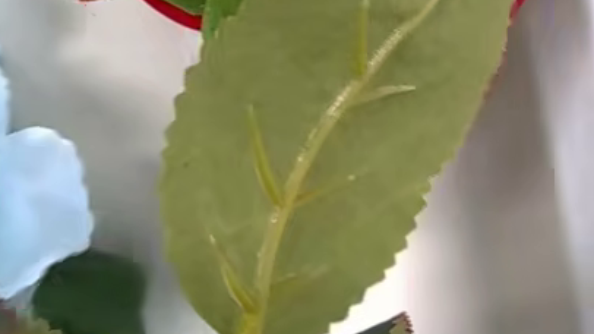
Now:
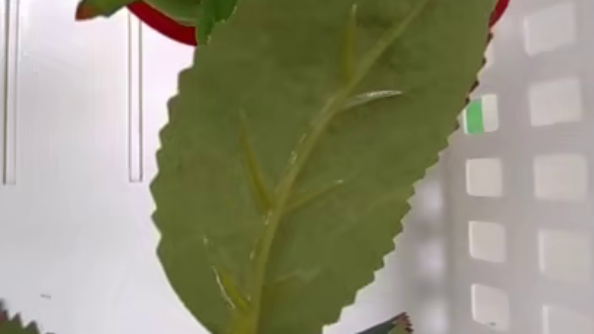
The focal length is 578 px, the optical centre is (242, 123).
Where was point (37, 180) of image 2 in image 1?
out of view
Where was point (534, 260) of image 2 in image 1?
out of view
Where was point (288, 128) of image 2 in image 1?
moved
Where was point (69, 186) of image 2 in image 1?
out of view
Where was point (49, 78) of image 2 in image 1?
out of view
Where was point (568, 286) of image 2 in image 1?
out of view
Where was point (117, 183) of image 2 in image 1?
out of view
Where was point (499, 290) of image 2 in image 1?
out of view
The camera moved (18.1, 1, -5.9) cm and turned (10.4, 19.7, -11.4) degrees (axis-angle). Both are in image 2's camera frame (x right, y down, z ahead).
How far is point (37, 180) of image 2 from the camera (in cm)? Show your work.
In image 1: out of view, so can't triangulate
Estimated depth ≈ 21.8 cm
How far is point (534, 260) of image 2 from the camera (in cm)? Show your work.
In image 1: out of view, so can't triangulate
Estimated depth ≈ 20.0 cm
